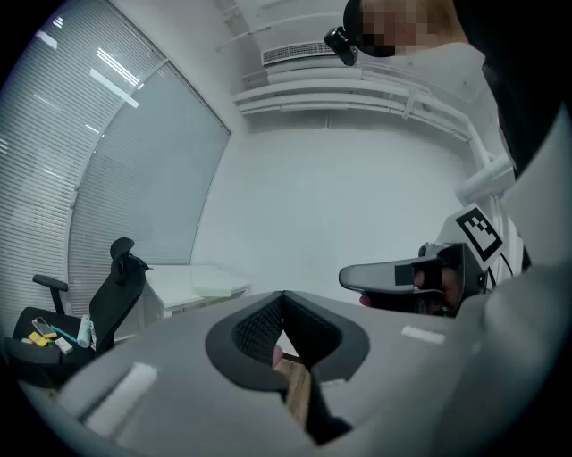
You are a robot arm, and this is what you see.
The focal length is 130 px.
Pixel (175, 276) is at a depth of 80 centimeters.
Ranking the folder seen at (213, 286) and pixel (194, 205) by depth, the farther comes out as pixel (194, 205).
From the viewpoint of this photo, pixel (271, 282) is 125 centimeters away.
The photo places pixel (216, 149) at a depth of 130 centimeters.
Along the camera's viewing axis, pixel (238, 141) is 156 centimeters out.
